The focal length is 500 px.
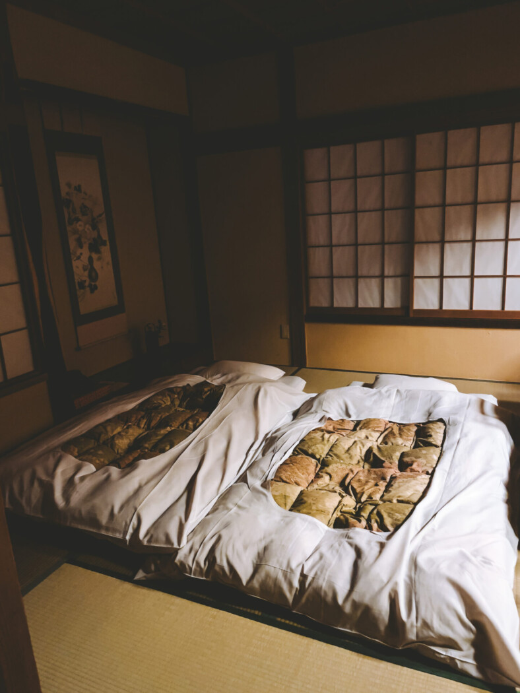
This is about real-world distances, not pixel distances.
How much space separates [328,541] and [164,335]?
13.0 feet

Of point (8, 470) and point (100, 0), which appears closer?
point (8, 470)

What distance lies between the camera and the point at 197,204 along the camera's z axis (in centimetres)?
506

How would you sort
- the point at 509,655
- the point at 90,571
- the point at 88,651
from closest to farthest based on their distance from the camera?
1. the point at 509,655
2. the point at 88,651
3. the point at 90,571

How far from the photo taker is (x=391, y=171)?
168 inches

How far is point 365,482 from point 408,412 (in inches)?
29.6

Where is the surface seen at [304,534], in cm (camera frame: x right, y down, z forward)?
(17, 72, 189)

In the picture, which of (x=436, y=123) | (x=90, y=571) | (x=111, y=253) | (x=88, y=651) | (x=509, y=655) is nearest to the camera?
(x=509, y=655)

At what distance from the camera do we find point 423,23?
12.6ft

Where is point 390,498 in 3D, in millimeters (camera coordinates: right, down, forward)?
(545, 636, 2082)

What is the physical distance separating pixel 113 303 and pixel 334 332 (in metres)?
2.11

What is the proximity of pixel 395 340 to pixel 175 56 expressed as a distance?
3.30 m

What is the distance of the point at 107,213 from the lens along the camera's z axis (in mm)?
4609

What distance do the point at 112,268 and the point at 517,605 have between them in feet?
13.3

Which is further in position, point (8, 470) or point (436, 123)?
point (436, 123)

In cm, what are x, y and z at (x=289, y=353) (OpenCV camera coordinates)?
(29, 7, 499)

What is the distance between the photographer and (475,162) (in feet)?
13.1

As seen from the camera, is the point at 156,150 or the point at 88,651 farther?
the point at 156,150

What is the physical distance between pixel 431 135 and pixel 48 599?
408 cm

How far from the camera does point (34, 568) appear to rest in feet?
7.32

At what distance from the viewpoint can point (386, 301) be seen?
14.9 ft

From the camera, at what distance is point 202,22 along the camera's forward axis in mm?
3891

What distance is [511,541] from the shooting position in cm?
193
